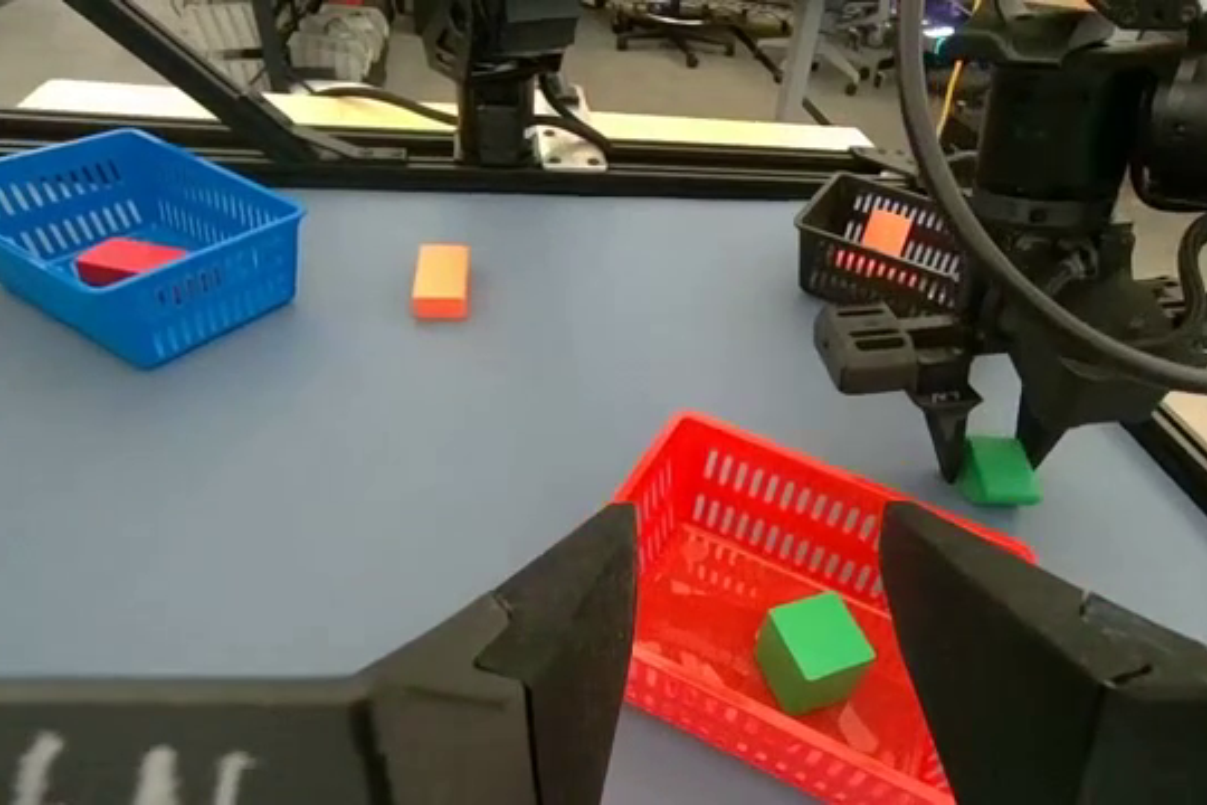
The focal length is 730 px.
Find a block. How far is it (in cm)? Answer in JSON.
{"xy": [1000, 475], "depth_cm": 36.3}
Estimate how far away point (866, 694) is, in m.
0.278
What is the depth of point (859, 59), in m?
3.619
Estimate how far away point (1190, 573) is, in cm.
35.1
